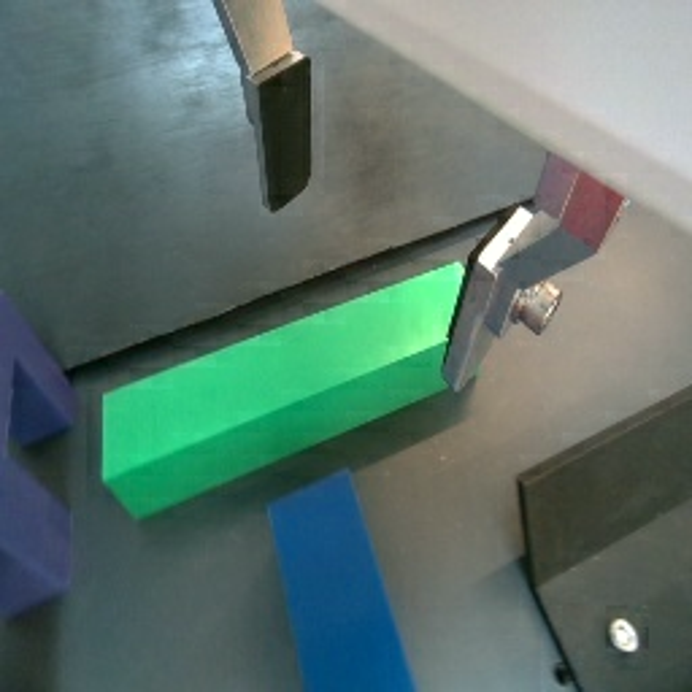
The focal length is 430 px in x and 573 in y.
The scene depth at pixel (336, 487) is 184 millimeters.
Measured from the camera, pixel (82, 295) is 253 millimeters away.
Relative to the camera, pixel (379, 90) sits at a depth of 279 millimeters.
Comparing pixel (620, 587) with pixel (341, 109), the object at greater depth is pixel (341, 109).
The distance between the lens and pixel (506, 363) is 255 millimeters.
